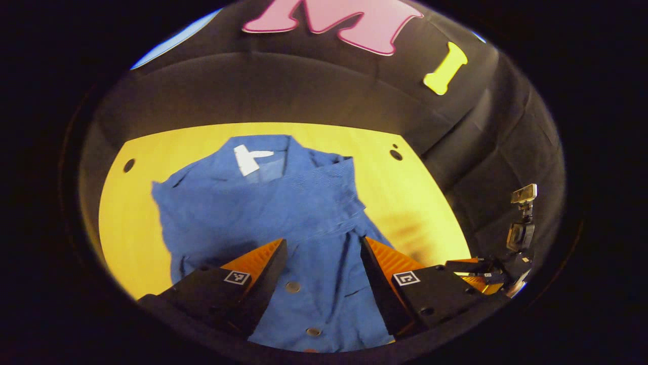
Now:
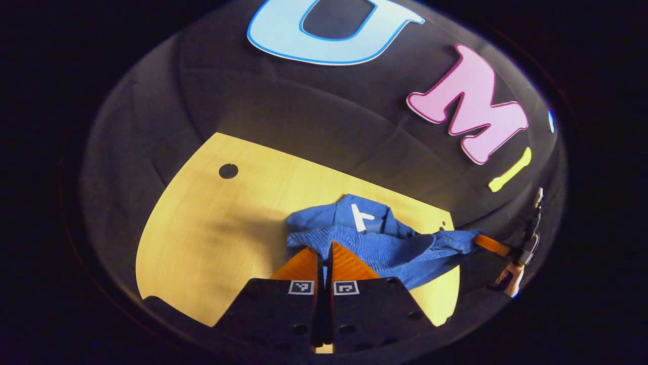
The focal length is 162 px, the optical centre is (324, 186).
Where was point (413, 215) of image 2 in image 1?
[345, 144]
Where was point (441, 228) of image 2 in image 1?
[394, 151]
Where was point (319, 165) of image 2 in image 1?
[208, 125]
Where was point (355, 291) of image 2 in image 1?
on the gripper
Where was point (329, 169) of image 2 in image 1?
[219, 123]
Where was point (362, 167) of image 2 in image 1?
[244, 105]
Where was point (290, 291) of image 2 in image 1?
on the gripper
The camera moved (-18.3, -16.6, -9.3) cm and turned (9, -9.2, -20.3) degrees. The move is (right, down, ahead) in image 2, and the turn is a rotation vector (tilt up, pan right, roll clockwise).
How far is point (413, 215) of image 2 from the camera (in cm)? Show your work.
In image 1: (345, 144)
Lens distortion: too large to triangulate
Depth by eye ~ 56.8 cm
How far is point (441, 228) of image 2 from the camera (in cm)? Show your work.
In image 1: (394, 151)
Lens distortion: too large to triangulate
Depth by eye ~ 59.1 cm
